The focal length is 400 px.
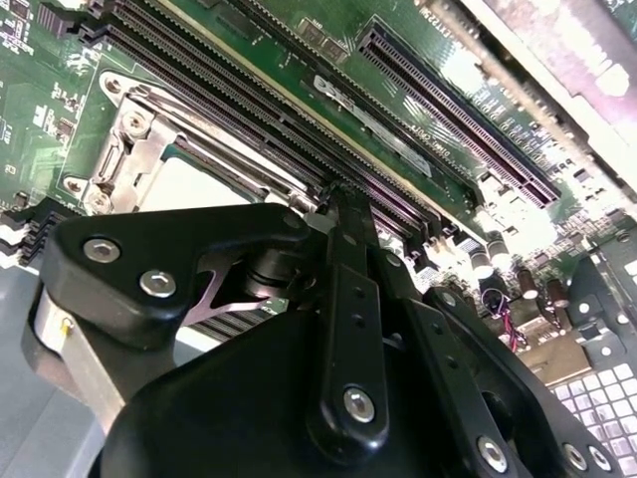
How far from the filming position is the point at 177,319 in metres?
0.072

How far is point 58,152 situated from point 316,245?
12.0 centimetres

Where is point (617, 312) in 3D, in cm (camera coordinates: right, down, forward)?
(12.3, 3.1, 15.9)

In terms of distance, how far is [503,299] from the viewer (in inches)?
6.75

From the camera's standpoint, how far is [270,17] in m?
0.119

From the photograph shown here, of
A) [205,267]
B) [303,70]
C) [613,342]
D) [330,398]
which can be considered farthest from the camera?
[613,342]

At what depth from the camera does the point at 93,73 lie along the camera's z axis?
0.449ft

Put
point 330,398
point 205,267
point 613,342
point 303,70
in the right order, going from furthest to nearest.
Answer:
point 613,342, point 303,70, point 205,267, point 330,398

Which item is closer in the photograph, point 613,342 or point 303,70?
point 303,70

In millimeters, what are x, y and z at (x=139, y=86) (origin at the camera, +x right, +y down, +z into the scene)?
(-62, -52, 136)

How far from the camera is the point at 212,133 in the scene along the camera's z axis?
14.5cm

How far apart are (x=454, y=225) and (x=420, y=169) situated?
0.030 m

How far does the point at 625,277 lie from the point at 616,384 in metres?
0.042

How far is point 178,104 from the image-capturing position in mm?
139

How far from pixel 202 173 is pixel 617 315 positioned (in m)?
0.177

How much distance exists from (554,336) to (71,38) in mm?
229

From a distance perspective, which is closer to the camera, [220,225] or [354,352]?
[354,352]

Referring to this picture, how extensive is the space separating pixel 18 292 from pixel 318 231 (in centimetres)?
16.7

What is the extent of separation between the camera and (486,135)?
0.127m

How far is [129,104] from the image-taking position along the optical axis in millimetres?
139

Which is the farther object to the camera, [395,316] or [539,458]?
[395,316]

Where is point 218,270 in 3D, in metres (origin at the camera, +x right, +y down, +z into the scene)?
(-0.024, 0.009, 0.098)

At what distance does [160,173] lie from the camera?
15.3 cm
